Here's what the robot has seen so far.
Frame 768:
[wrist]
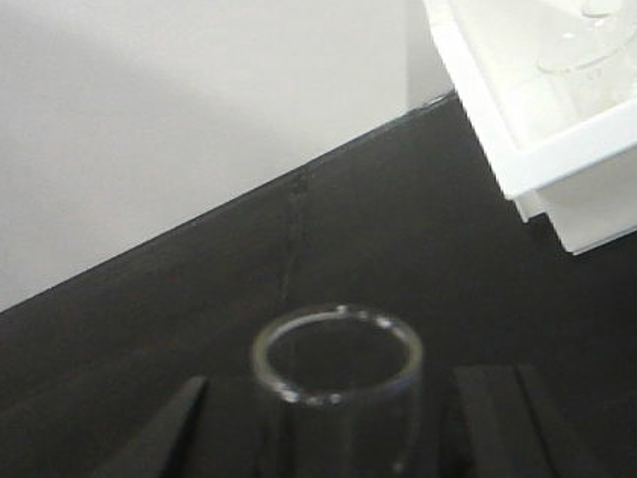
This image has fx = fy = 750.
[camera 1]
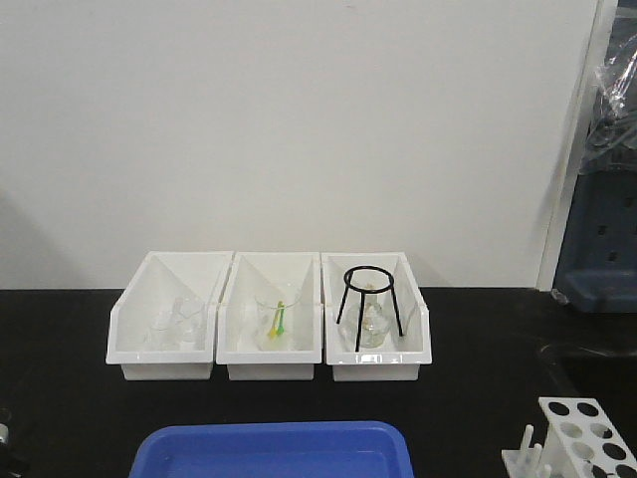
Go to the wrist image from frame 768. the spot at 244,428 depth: 0.092 m
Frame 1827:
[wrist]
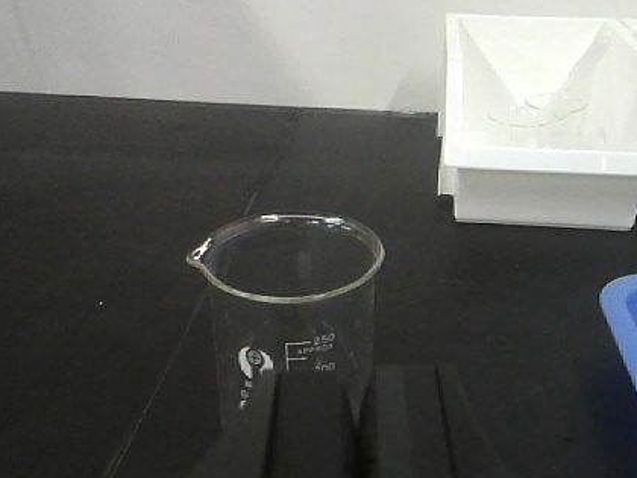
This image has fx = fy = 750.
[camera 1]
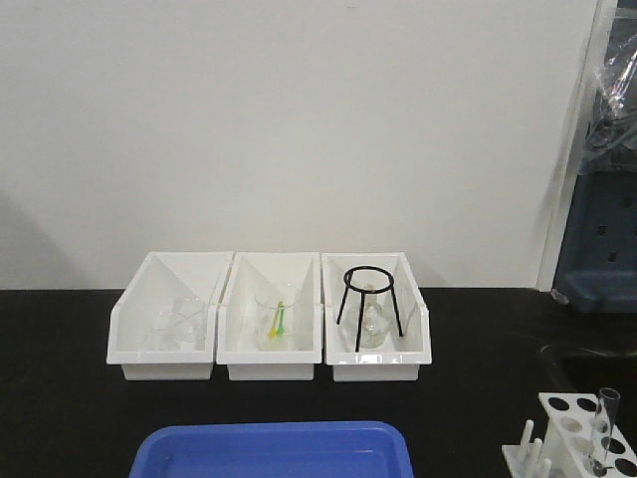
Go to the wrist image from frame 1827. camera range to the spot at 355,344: 0.318 m
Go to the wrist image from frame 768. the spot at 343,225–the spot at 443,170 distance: 0.073 m
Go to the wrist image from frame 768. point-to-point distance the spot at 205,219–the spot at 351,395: 0.540 m
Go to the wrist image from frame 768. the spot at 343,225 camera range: 0.485 m
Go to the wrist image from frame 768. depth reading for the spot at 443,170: 0.471 m
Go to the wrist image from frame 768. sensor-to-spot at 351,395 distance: 0.094 m
